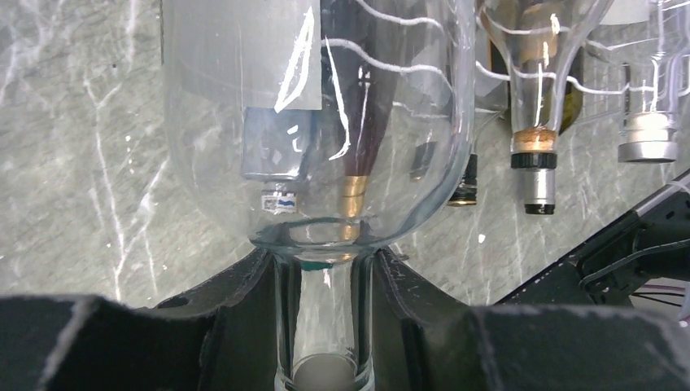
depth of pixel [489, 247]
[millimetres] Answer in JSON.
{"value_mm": 394}
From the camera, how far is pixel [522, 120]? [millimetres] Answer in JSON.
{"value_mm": 242}
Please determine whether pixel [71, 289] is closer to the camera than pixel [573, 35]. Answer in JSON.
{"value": false}
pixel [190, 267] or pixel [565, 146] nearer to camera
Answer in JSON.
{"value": "pixel [190, 267]"}
